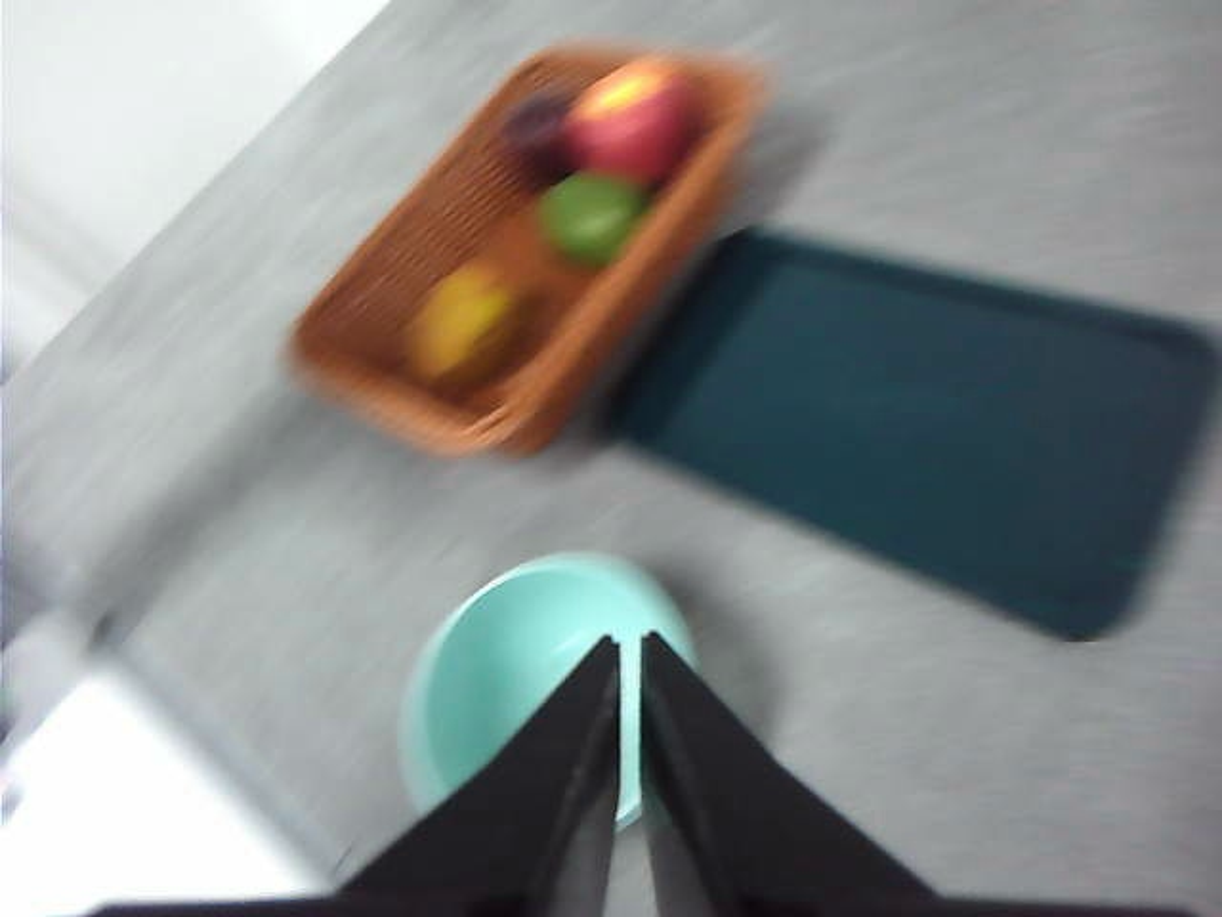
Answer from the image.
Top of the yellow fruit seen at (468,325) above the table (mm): 60
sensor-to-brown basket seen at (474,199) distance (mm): 570
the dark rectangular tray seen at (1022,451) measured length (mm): 265
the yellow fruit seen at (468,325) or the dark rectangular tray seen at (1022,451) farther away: yellow fruit
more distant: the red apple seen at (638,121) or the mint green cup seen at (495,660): red apple
